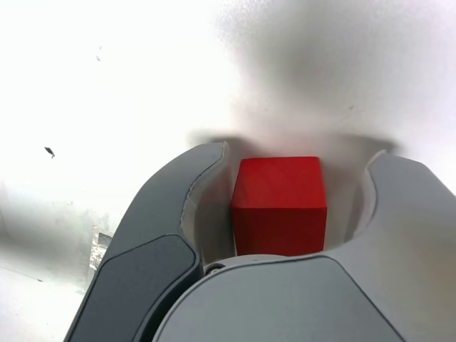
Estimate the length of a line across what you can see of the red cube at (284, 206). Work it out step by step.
Real size ≈ 3.7 cm
Endpoints: (231, 206), (326, 206)
Size in the image = 326 − 231 = 95 px
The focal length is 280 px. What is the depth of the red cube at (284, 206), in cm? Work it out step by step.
Depth = focal length × real size ÷ size in the image = 280 × 3.7 ÷ 95 = 10.9 cm
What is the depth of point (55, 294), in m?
0.283
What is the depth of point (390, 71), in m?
0.111
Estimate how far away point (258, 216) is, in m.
0.114
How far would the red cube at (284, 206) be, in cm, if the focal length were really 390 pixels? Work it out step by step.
Depth = focal length × real size ÷ size in the image = 390 × 3.7 ÷ 95 = 15.2 cm
